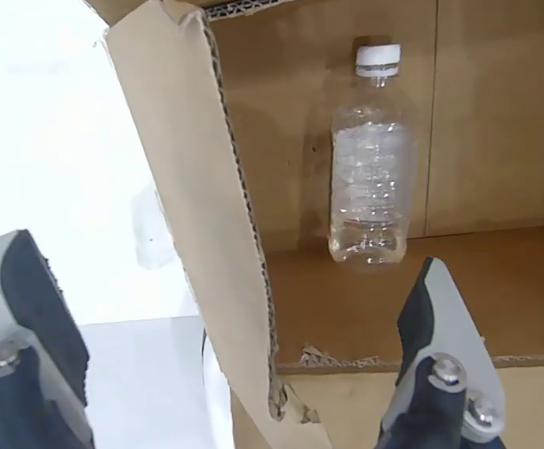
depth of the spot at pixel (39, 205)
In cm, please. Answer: Depth: 36.9 centimeters.
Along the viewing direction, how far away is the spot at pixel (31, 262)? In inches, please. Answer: Somewhere near 3.8 inches.
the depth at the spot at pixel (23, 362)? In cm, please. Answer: Depth: 6.9 centimeters.
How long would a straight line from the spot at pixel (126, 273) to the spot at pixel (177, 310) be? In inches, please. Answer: Roughly 2.8 inches.
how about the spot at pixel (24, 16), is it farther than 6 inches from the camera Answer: Yes.
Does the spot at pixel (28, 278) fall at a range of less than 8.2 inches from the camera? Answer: Yes.
